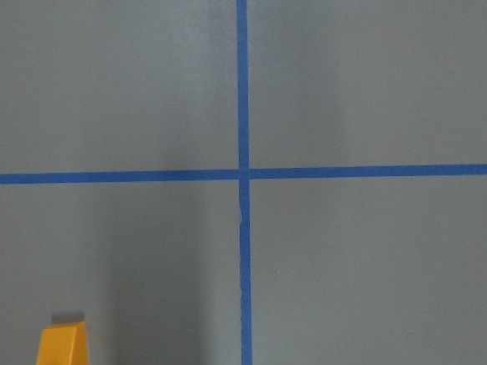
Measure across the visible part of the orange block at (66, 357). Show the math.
Actual span ≈ 4.5 cm
Opposite edges: (37, 357), (88, 357)
Span in pixels = 88 − 37 = 51 px
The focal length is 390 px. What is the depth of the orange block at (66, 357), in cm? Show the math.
Distance from the camera = focal length × actual span ÷ span in pixels = 390 × 4.5 ÷ 51 = 34.4 cm
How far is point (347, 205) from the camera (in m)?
0.361
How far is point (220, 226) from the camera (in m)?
0.365
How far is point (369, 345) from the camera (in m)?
0.354
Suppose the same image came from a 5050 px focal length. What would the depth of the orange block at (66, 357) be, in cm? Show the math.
Distance from the camera = focal length × actual span ÷ span in pixels = 5050 × 4.5 ÷ 51 = 445.6 cm
